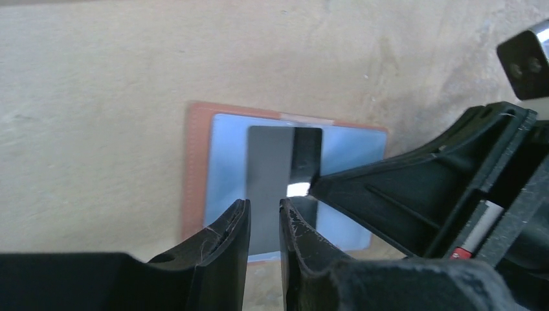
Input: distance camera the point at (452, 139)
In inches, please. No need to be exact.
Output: 6 inches
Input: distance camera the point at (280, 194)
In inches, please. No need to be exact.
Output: 8 inches
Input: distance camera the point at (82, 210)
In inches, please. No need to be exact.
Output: 6 inches
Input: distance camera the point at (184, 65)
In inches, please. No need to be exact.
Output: 6 inches
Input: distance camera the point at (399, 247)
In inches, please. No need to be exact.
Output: 7 inches
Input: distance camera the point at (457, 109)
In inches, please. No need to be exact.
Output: 11 inches
